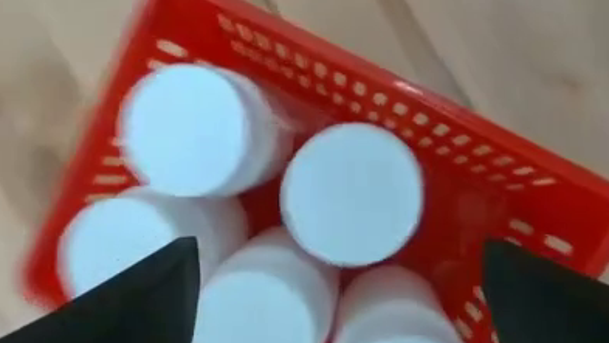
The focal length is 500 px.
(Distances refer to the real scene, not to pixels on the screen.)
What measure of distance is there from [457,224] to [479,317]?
0.115 feet

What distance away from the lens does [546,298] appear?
8.4cm

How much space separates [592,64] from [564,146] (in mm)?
32

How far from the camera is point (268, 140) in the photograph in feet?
0.484

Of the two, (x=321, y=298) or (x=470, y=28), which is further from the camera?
(x=470, y=28)

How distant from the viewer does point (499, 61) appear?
19.3cm

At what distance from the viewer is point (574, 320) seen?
0.253 feet

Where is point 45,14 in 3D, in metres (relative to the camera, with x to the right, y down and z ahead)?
(-0.111, -0.067, 0.213)

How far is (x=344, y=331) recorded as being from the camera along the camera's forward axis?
0.142 metres

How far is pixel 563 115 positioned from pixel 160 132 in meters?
0.148

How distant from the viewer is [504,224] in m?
0.191

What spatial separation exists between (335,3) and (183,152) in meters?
0.101

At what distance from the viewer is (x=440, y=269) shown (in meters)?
0.195

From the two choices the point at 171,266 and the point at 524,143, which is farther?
the point at 524,143

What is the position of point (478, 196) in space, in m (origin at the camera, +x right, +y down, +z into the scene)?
(0.066, 0.009, 0.192)

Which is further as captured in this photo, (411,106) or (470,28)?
(470,28)

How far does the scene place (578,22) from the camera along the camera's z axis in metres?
0.189

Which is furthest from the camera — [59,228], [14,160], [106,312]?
[14,160]

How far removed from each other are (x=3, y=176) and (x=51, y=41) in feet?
0.206

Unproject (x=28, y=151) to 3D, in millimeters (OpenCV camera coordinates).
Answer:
(-120, -9, 216)

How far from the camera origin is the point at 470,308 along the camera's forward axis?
0.624 ft

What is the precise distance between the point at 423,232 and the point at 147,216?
10.8cm

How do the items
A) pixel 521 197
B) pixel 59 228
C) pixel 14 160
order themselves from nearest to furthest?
pixel 59 228 < pixel 521 197 < pixel 14 160
